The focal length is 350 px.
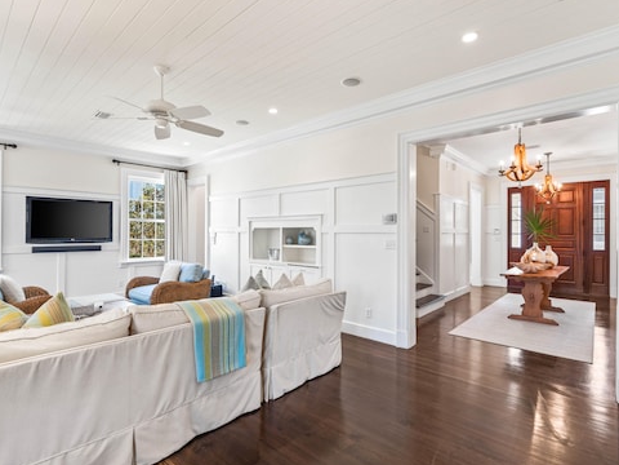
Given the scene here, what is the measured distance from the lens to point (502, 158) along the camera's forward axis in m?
7.14

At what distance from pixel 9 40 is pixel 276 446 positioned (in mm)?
3838

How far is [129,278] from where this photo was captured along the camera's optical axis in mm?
6750

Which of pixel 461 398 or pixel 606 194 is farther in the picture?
pixel 606 194

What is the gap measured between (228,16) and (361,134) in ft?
7.64

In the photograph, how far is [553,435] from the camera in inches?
89.9

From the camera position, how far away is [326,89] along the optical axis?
3927mm

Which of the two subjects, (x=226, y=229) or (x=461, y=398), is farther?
(x=226, y=229)

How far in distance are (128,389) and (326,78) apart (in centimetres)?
323

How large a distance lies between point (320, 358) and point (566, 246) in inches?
276

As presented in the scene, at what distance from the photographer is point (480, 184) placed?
8.35 m

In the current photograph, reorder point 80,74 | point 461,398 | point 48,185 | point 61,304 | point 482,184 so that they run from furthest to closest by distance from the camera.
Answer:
point 482,184
point 48,185
point 80,74
point 461,398
point 61,304

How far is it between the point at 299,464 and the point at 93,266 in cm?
584

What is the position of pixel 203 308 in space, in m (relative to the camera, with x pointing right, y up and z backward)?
(-0.74, -0.53, -2.45)

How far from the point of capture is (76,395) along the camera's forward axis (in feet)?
5.96

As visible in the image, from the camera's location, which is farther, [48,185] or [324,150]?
[48,185]

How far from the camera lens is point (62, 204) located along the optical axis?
20.0 ft

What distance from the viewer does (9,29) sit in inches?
111

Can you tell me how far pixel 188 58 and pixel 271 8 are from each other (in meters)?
1.11

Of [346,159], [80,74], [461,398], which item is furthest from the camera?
[346,159]

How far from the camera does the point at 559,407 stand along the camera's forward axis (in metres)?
2.65

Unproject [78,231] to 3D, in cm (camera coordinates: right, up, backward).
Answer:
(-408, 0, -624)

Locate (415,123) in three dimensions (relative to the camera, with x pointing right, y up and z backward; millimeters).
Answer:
(1232, 1251, -3979)
